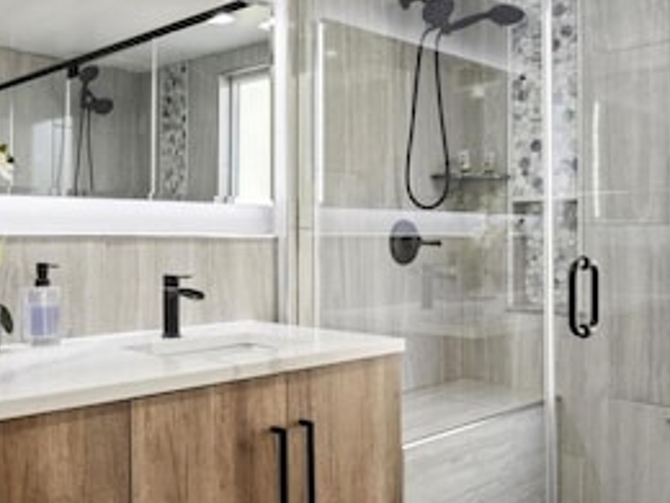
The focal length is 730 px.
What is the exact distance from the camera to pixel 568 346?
7.23 feet

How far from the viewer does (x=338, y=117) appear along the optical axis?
258cm

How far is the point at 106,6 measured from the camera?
2.06 metres

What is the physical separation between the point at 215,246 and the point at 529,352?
3.37 feet

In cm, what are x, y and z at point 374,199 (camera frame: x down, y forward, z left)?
(-18, 257, -13)

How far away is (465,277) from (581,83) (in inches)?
28.1

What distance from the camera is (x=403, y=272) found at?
100 inches

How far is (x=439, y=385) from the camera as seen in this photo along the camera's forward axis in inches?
98.2

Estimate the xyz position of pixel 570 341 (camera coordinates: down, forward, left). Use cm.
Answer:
(26, 220, -69)

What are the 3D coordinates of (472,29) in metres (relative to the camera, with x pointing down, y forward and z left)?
(-0.74, 2.42, -0.45)

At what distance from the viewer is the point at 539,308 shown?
2196 millimetres

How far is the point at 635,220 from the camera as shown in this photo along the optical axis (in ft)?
7.11

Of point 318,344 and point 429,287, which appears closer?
point 318,344

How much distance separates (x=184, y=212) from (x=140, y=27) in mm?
577

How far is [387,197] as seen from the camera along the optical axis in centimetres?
257

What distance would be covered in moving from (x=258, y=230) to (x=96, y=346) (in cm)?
77

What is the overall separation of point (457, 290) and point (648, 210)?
65 centimetres

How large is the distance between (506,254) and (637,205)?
409mm

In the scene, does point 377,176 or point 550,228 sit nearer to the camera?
point 550,228

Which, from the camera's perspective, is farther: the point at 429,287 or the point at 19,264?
the point at 429,287

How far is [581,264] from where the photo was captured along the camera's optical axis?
2.16 meters
